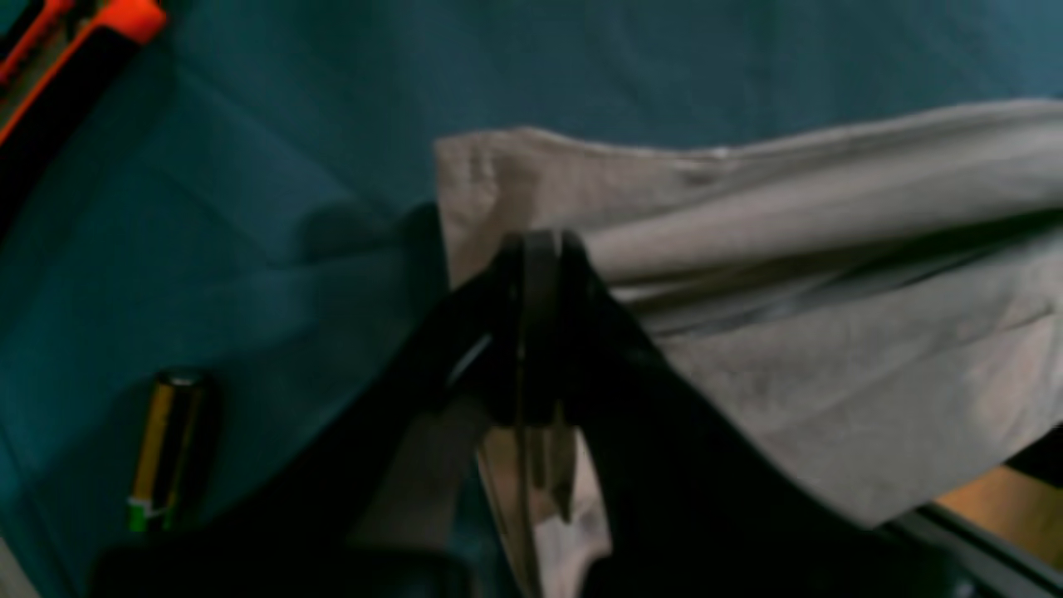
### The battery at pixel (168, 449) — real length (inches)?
2.1 in.

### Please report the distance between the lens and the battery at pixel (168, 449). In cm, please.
13.9 cm.

